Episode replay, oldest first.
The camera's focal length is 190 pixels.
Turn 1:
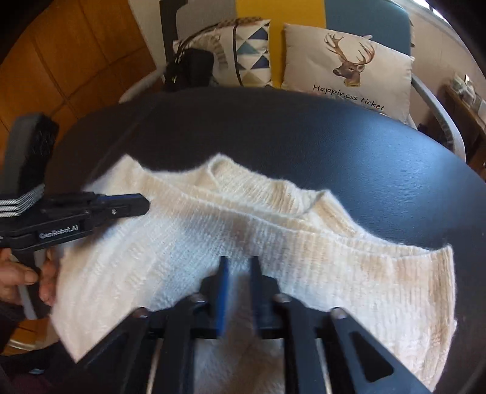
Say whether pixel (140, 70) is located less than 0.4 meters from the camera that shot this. No.
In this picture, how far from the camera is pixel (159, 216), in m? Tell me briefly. 0.177 meters.
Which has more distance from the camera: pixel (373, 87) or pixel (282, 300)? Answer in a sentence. Pixel (373, 87) is deeper.
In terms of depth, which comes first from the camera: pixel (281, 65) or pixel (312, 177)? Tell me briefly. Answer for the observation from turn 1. Going with pixel (312, 177).
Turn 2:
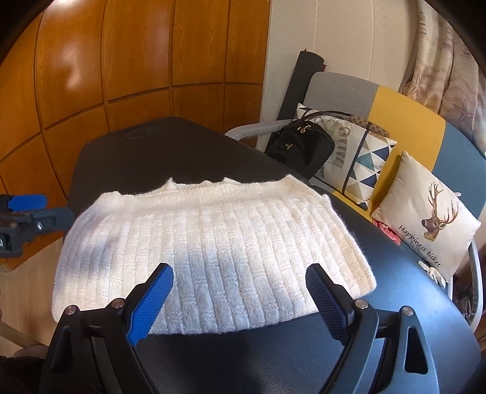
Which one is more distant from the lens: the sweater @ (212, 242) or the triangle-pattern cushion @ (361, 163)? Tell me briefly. the triangle-pattern cushion
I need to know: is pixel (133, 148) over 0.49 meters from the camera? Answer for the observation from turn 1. No.
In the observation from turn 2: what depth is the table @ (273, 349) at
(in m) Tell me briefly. About 0.155 meters from the camera.
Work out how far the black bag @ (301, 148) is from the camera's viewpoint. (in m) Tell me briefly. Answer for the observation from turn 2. Estimated at 0.689 meters.
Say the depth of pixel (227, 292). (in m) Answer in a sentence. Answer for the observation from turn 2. It's about 0.180 meters away.
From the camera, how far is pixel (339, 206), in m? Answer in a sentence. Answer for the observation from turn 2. Its depth is about 0.354 meters.
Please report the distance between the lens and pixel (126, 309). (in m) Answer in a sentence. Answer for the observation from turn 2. I'd estimate 0.065 meters.
